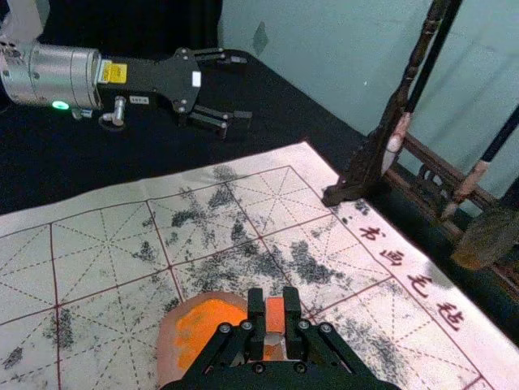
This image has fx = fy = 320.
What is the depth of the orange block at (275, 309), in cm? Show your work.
Real span ≈ 1.6 cm
Edges: (275, 297), (275, 332)
Span in the image = 332 − 297 = 35 px
Distance from the camera = focal length × real span / span in the image = 320 × 1.6 / 35 = 14.6 cm
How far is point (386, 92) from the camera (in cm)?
46.5
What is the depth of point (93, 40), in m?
0.82
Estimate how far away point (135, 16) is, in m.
0.82
